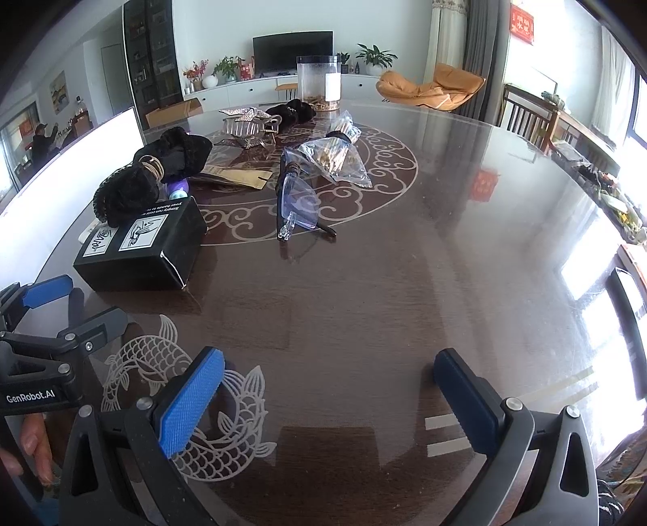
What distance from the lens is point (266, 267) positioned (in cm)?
15.6

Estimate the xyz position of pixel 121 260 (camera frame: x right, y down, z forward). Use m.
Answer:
(-0.131, -0.011, 0.118)

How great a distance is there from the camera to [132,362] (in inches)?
4.33

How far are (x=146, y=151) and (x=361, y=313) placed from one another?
0.692ft

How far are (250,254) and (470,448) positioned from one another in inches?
6.87

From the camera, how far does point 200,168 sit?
183 millimetres

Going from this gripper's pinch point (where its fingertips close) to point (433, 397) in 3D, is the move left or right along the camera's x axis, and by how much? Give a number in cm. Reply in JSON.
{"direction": "right", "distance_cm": 5.1}

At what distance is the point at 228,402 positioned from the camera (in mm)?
103

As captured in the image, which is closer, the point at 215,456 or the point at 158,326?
the point at 215,456

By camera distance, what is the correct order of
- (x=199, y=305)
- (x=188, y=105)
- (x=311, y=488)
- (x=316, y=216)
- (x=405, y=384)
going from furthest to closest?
1. (x=188, y=105)
2. (x=316, y=216)
3. (x=199, y=305)
4. (x=405, y=384)
5. (x=311, y=488)

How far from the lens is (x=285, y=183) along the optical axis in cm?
16.9

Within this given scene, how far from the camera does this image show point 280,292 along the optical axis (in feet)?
0.473

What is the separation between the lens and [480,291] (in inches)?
5.64

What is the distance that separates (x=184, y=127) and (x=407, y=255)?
0.561 meters

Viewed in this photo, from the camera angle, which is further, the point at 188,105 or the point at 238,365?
the point at 188,105

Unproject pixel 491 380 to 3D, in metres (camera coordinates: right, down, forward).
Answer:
(0.089, 0.056, 0.106)

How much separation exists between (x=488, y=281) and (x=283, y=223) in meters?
0.147

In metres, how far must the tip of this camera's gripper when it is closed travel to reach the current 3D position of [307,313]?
0.022

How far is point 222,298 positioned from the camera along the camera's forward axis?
0.462ft

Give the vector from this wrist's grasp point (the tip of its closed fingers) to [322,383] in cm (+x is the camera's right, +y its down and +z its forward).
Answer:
(-0.3, 1.4, -1.8)

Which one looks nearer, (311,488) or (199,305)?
(311,488)

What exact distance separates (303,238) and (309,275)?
34mm

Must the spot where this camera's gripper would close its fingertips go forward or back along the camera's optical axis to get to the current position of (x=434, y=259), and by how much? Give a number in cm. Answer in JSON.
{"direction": "forward", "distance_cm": 3.1}

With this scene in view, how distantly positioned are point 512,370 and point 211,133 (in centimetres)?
50.3

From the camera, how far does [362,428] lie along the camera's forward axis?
97 mm

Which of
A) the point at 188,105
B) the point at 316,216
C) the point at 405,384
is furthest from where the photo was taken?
the point at 188,105

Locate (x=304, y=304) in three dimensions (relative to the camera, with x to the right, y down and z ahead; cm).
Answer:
(-1.3, 1.5, 13.9)
